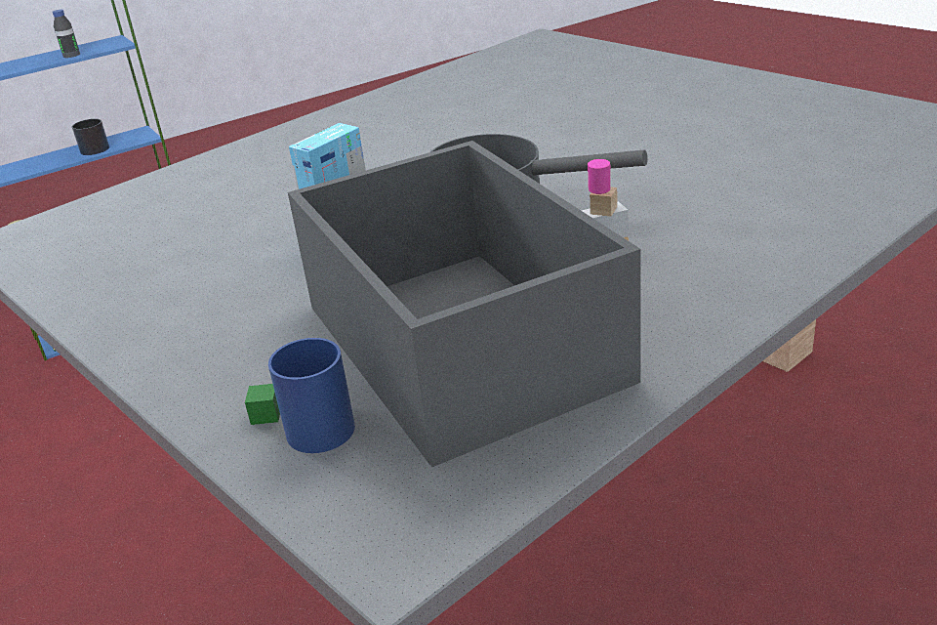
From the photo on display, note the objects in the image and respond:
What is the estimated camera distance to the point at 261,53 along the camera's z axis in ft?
15.40

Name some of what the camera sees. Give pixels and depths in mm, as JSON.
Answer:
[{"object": "cylinder", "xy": [598, 176], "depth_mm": 1254}]

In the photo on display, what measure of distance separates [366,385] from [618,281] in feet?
1.06

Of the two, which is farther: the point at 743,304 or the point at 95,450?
the point at 95,450

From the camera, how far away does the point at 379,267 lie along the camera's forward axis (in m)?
1.28

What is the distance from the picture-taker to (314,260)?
1169 millimetres

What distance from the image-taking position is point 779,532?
2096 millimetres

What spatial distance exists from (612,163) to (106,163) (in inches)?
143.16

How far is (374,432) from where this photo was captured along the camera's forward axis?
1038 millimetres

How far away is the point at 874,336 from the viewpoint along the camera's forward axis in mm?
2686

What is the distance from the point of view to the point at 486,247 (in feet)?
4.32

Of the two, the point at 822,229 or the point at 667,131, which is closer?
the point at 822,229

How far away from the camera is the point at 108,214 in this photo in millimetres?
1604

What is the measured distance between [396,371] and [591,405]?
8.67 inches

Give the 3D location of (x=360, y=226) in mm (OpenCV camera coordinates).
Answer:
(-140, -112, 1242)

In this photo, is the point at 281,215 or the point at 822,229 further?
the point at 281,215

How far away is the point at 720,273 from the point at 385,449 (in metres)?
0.52

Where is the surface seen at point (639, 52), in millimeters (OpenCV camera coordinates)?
(373, -567, 2078)
